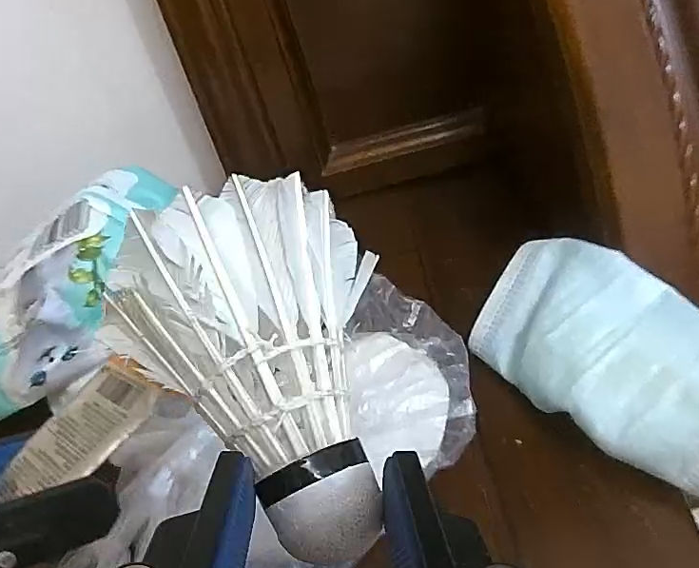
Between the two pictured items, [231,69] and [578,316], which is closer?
[578,316]

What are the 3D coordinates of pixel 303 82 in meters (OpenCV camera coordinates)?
(-0.027, -0.123, 0.341)

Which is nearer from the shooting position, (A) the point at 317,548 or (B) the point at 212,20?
(A) the point at 317,548

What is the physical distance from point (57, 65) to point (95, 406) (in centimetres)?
28.9

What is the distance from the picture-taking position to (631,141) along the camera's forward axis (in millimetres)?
202

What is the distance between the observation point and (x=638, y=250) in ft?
0.687

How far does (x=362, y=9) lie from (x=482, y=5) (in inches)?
2.92

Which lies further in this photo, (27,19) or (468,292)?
(27,19)

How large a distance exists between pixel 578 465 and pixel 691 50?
0.168 metres

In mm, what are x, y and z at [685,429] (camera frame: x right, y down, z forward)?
(104, 43, 155)

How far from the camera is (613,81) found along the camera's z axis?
198 millimetres

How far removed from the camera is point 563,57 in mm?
204

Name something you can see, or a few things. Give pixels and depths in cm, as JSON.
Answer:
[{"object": "white feather shuttlecock", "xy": [260, 306], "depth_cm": 11.9}, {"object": "light blue face mask", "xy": [617, 365], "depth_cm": 18.1}, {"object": "carved headboard", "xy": [654, 12], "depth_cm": 19.1}]

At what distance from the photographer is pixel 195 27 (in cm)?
31.0

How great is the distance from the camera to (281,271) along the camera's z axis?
12.0 centimetres

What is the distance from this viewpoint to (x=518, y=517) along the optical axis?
0.174 meters

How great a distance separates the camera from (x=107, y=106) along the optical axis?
366 millimetres

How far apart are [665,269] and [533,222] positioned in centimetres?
10.3
